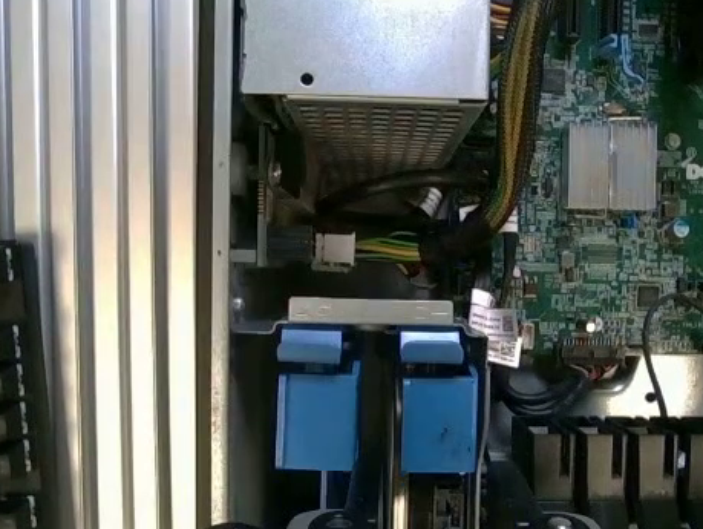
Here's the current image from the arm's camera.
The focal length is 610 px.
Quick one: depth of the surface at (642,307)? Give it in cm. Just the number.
29.6

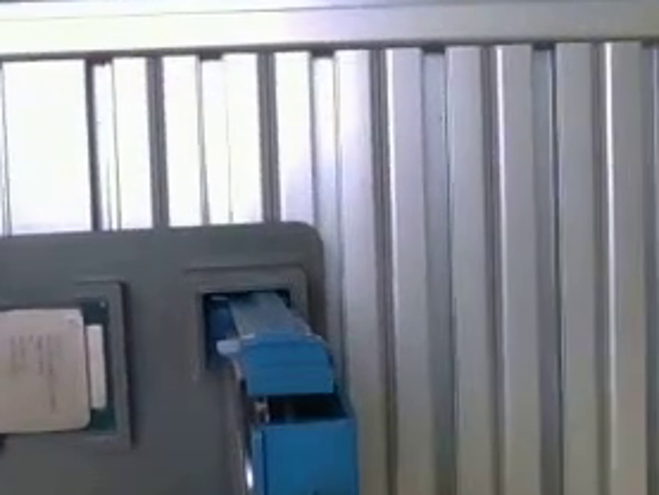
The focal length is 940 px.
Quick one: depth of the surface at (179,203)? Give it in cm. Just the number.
33.2

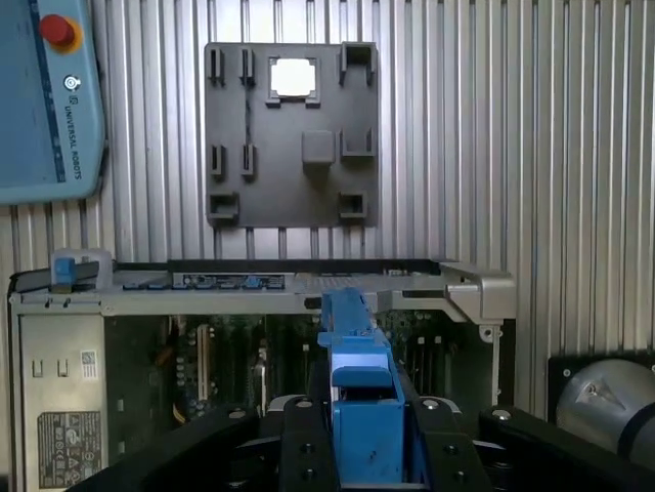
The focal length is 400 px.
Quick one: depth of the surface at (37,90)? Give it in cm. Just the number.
43.9

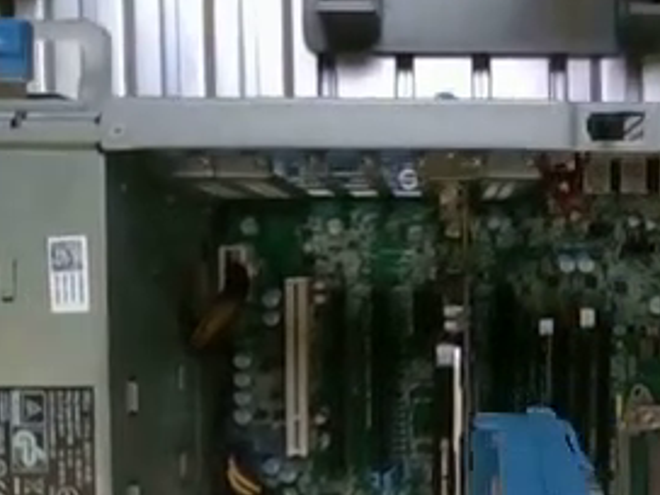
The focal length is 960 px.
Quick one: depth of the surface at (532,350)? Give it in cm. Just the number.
46.3

